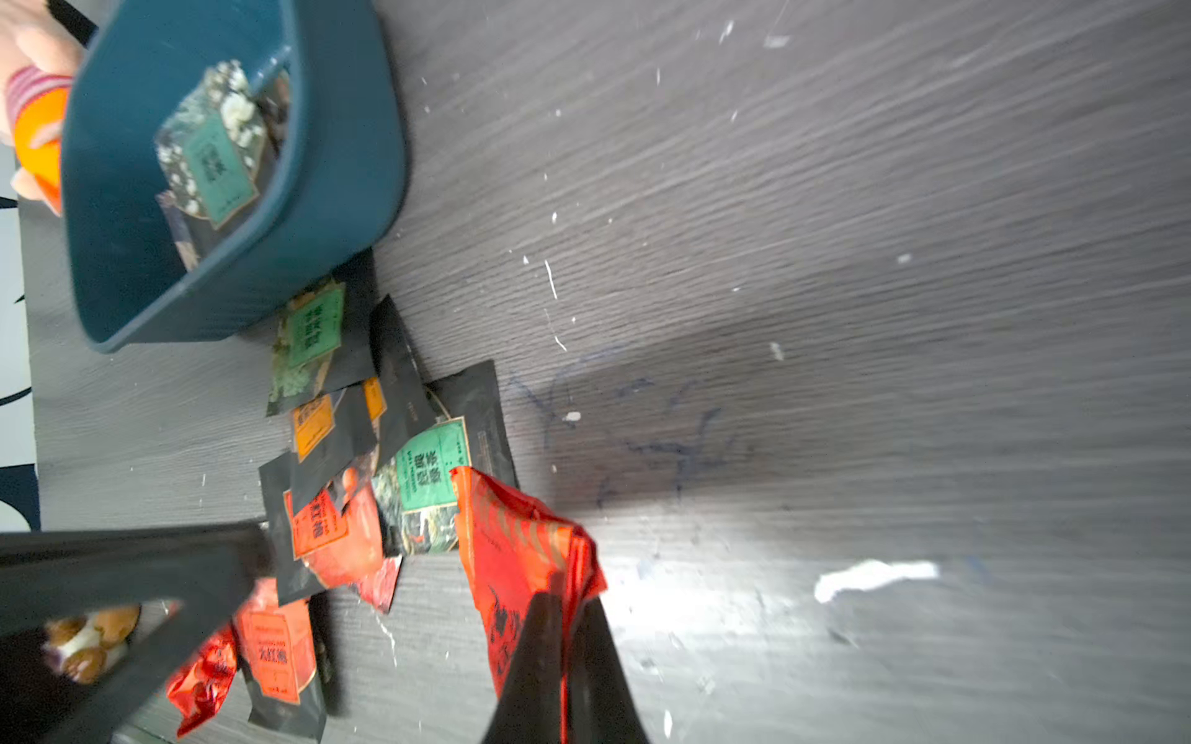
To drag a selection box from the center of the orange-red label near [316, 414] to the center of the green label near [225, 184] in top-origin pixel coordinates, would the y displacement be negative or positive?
negative
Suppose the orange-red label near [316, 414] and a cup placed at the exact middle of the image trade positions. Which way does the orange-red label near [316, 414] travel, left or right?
right
